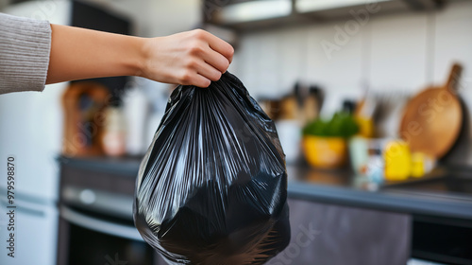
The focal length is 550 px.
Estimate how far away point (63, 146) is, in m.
2.154
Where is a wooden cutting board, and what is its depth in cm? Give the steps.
Position in the image: (434, 117)
Edges: (418, 150), (458, 64)
Size in the image = sqrt((458 - 418)^2 + (150 - 64)^2) = 95 px
Real size ≈ 30.3 cm
Depth = focal length * real size / size in the image = 550 * 30.3 / 95 = 175.4 cm
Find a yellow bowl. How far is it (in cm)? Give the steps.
Position in the image: (325, 151)
Edges: (303, 148), (346, 155)
Size in the image = sqrt((346 - 303)^2 + (155 - 148)^2) = 44 px
Real size ≈ 14.8 cm
Depth = focal length * real size / size in the image = 550 * 14.8 / 44 = 185.0 cm
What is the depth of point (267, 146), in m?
1.013
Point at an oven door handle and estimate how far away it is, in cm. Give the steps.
Position in the image: (100, 224)
Edges: (60, 212), (142, 238)
Size in the image = sqrt((142 - 60)^2 + (238 - 212)^2) = 86 px
Real size ≈ 28.5 cm
Depth = focal length * real size / size in the image = 550 * 28.5 / 86 = 182.3 cm
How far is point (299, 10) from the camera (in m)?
1.912
